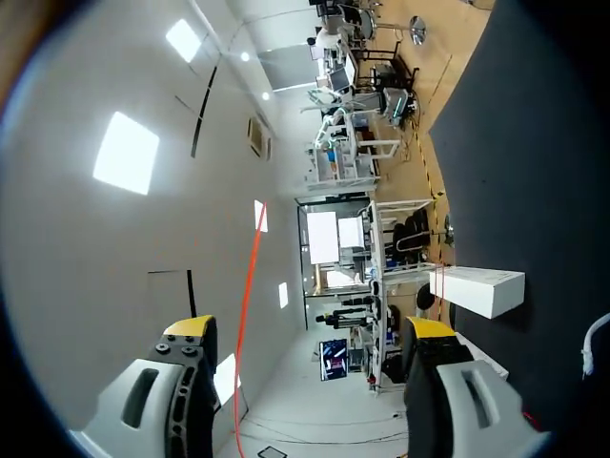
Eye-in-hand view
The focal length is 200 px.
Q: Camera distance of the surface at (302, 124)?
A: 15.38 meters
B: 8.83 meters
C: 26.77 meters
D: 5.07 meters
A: D
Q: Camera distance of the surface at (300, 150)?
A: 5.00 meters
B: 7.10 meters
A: A
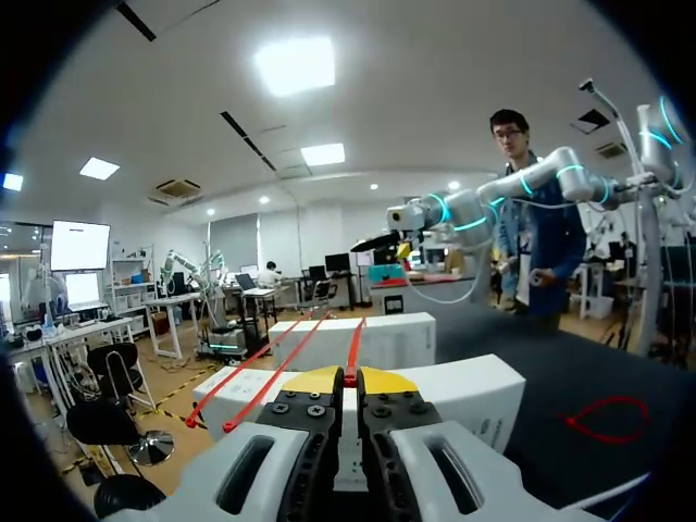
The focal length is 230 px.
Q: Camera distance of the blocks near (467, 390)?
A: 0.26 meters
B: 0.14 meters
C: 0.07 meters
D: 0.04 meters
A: B
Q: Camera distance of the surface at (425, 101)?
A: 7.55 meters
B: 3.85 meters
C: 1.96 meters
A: C
